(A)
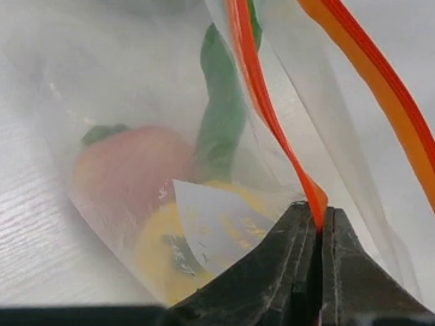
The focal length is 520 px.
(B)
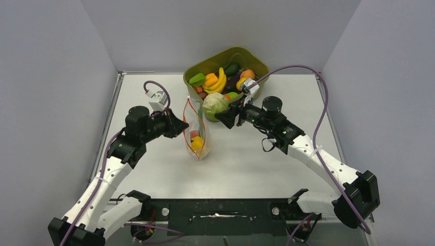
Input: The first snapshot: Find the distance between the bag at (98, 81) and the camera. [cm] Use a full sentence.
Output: The distance between the lens and the bag at (98, 81) is 37.1 cm.
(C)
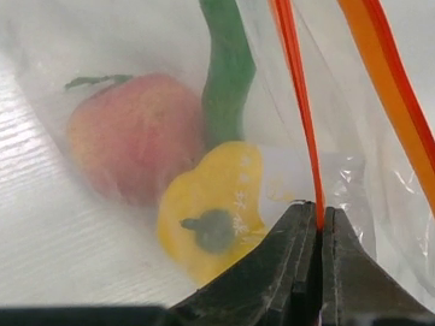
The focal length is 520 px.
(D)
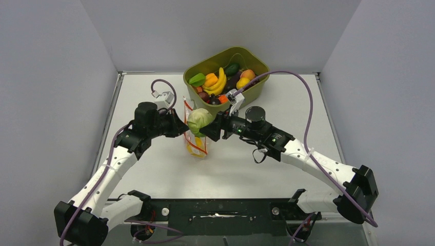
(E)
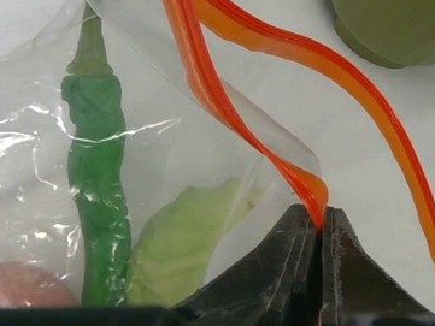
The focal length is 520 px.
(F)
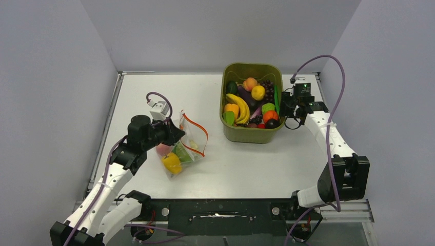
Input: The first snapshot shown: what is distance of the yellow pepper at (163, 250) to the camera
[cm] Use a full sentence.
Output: The z-distance from the camera to the yellow pepper at (163, 250) is 34.1 cm.
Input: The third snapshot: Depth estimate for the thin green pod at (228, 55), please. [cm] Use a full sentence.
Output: The distance from the camera to the thin green pod at (228, 55) is 35.6 cm.
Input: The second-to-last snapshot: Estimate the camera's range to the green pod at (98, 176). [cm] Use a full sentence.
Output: Along the camera's viewing axis, the green pod at (98, 176) is 34.0 cm out.
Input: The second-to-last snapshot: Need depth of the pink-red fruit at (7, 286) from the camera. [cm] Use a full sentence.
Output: The z-distance from the camera to the pink-red fruit at (7, 286) is 31.3 cm.
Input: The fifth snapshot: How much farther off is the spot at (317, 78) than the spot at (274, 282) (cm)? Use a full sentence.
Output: Seen from the camera, the spot at (317, 78) lies further off than the spot at (274, 282) by about 28.9 cm.
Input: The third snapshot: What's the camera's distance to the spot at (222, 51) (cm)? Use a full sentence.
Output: The camera is separated from the spot at (222, 51) by 35.5 cm.
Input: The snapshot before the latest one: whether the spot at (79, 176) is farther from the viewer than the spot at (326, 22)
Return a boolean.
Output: false
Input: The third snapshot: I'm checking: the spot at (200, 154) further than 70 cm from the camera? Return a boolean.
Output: false
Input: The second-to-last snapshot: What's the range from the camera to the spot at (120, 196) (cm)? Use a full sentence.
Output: The scene depth at the spot at (120, 196) is 34.0 cm.
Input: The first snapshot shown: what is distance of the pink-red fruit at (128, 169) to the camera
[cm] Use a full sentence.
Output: The pink-red fruit at (128, 169) appears at a camera distance of 35.5 cm.
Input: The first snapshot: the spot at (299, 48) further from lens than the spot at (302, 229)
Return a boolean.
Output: true
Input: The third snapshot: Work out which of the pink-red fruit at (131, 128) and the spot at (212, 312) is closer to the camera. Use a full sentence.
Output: When the pink-red fruit at (131, 128) and the spot at (212, 312) are compared by distance to the camera, the closer is the spot at (212, 312).
